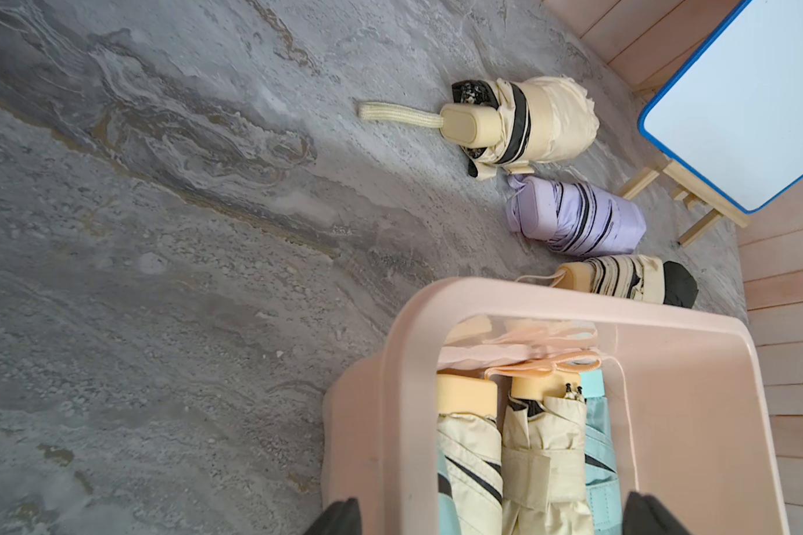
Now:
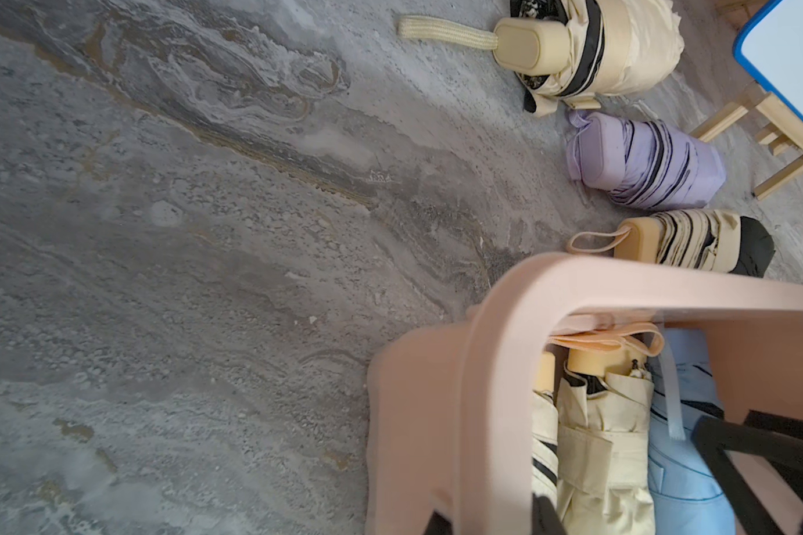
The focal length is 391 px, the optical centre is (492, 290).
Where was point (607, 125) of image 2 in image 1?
[539, 186]
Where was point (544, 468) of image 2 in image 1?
[488, 485]
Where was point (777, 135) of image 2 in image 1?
[687, 193]
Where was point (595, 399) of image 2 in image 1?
[534, 421]
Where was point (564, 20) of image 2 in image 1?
[495, 106]
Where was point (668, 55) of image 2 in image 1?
[586, 131]
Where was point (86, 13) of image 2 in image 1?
[96, 104]
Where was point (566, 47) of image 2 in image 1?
[498, 126]
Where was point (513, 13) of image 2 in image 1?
[456, 100]
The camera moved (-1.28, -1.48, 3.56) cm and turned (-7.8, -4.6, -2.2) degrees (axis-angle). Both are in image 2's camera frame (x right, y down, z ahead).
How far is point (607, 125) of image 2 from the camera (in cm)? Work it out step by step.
Same point in image 1: (539, 186)
Lens distortion: small, but non-square pixels can throw off triangulation
Estimated depth ≈ 29.0 cm
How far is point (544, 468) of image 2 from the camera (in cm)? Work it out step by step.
Same point in image 1: (488, 485)
Lens distortion: small, but non-square pixels can throw off triangulation
Estimated depth ≈ 20.9 cm
